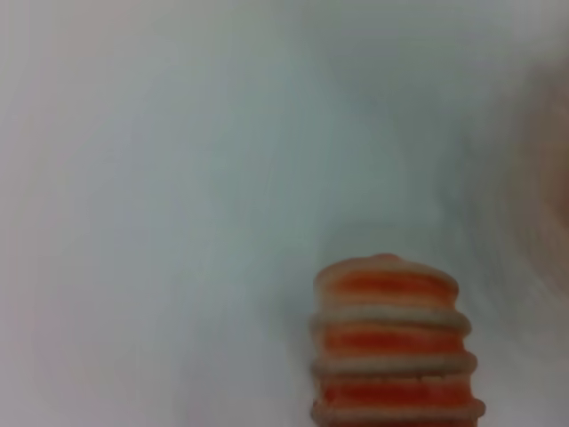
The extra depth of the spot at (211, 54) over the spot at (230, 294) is 3.9 cm.
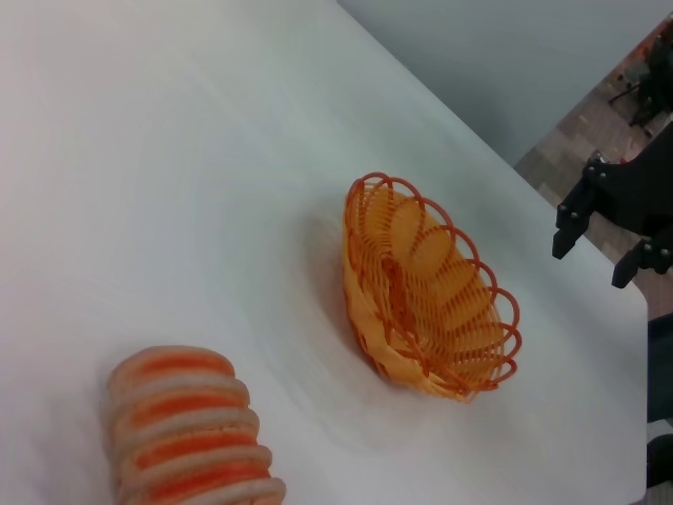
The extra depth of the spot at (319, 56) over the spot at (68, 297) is 37.9 cm.
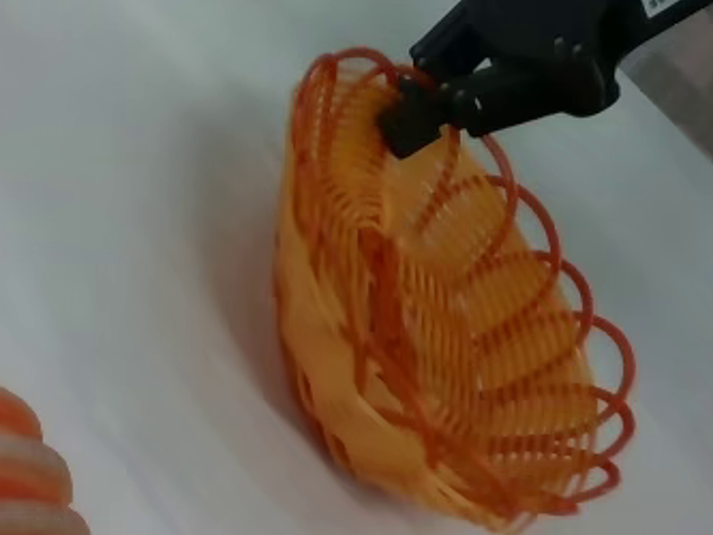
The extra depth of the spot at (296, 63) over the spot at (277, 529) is 18.2 cm.
